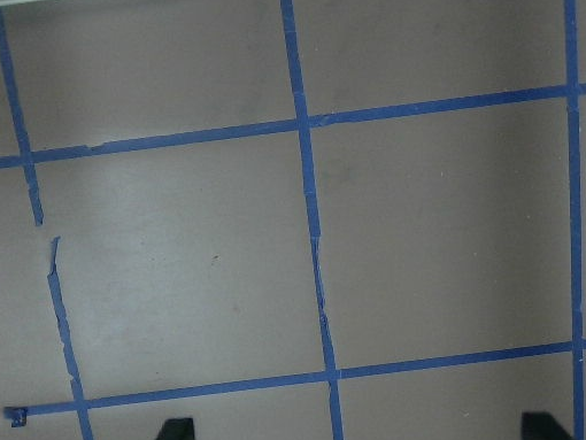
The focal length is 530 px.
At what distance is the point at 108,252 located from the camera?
1.607 ft

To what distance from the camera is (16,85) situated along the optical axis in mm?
469

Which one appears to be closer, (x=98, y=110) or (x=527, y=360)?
(x=98, y=110)

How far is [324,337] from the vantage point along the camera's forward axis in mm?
503

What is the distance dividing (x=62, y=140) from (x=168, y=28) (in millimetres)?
134

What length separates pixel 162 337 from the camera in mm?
504

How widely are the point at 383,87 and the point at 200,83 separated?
158mm

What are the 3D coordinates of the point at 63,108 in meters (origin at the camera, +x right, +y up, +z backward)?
(-0.197, 0.096, -0.471)

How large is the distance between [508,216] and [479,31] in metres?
0.164

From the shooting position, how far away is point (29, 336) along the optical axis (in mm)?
503

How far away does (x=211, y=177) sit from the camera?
48.0cm

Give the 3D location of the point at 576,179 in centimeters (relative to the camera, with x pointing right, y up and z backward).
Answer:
(25.6, 3.6, -47.3)

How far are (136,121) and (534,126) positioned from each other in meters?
0.350

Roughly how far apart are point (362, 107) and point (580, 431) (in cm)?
38.6

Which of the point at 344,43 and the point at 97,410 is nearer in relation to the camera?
the point at 344,43

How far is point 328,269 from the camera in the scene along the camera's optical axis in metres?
0.492

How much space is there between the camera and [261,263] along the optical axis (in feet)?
1.615

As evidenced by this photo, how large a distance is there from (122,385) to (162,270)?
0.396ft

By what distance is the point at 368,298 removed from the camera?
0.496 m

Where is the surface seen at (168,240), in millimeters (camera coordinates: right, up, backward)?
(-113, -19, -489)

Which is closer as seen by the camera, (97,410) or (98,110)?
(98,110)
